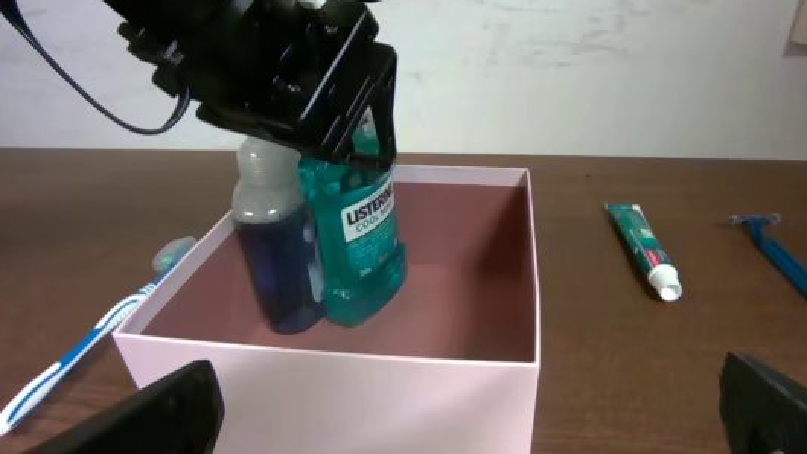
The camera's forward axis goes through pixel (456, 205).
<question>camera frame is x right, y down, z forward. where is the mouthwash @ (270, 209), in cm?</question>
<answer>(-11.7, 0.2, 30.9)</answer>
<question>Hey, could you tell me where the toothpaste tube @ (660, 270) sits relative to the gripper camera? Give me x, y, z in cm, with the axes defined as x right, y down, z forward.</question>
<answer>(15.6, 5.0, 38.0)</answer>
